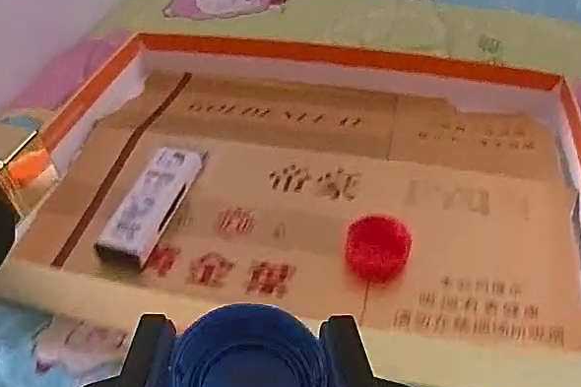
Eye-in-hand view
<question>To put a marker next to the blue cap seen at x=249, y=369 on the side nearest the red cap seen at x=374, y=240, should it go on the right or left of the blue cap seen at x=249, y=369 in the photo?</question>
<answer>right</answer>
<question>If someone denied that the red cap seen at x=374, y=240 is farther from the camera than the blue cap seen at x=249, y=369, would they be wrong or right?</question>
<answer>wrong</answer>
